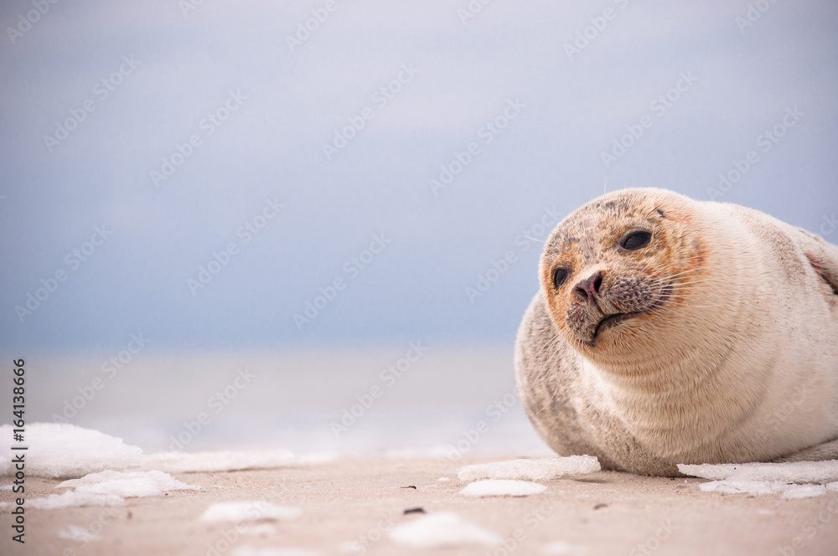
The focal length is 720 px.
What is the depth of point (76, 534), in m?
2.681
